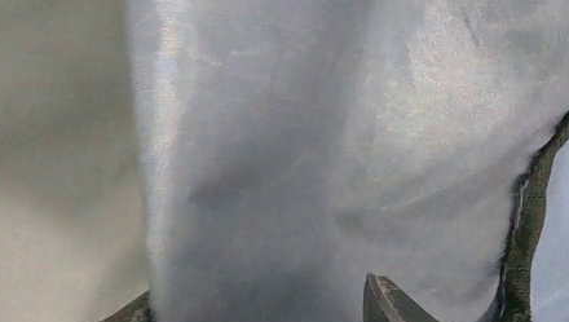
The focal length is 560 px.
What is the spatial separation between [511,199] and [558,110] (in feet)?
0.11

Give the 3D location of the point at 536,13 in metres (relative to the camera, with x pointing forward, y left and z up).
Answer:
(0.182, -0.081, 0.047)

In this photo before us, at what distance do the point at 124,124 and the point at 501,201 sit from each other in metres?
0.15

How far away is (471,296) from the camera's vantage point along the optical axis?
0.19 meters

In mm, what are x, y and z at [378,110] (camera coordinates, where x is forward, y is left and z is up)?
(179, -30, 16)

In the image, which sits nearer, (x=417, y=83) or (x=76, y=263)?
(x=417, y=83)

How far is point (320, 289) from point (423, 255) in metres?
0.04

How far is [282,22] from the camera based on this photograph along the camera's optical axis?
15.9cm

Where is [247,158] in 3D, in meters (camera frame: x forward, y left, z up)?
(0.152, 0.010, 0.000)

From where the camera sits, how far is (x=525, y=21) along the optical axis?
0.597 feet

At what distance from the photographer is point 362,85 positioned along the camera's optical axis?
6.99 inches

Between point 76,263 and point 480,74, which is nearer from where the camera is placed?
point 480,74

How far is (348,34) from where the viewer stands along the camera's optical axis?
0.17 metres

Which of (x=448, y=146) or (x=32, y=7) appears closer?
(x=448, y=146)

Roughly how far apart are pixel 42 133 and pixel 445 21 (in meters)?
0.17

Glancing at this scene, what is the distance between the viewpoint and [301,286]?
164 mm

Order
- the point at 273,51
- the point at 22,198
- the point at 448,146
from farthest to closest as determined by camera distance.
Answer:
the point at 22,198
the point at 448,146
the point at 273,51

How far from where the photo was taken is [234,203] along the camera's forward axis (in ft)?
0.49

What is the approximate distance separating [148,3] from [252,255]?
70mm

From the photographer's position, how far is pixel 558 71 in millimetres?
183

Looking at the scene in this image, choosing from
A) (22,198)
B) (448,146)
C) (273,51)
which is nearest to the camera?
(273,51)

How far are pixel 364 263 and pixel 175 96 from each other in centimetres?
7.9

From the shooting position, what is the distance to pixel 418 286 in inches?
7.21
